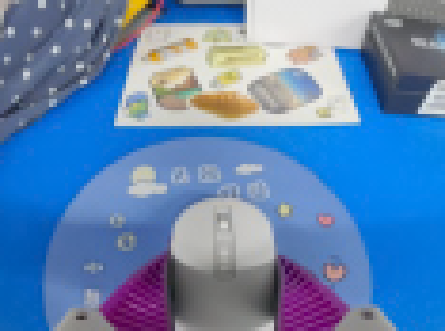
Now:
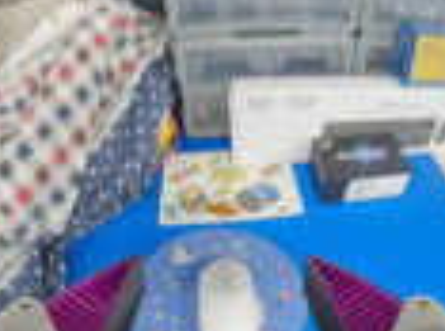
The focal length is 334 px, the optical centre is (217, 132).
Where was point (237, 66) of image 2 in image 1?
out of view
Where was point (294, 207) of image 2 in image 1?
[344, 111]
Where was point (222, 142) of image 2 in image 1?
[231, 11]
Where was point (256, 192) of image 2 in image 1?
[282, 83]
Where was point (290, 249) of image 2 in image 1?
[339, 181]
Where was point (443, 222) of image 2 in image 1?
out of view
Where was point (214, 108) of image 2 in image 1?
out of view
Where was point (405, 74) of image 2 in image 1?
out of view
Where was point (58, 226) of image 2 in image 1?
out of view
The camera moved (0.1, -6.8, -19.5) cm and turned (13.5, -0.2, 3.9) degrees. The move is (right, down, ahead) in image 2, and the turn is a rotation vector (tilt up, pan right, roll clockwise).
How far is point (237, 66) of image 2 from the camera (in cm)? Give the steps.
Same point in image 1: out of view, so can't triangulate
Depth ≈ 50.7 cm
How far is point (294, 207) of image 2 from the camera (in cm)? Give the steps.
Same point in image 1: (344, 111)
Lens distortion: too large to triangulate
Depth ≈ 46.9 cm
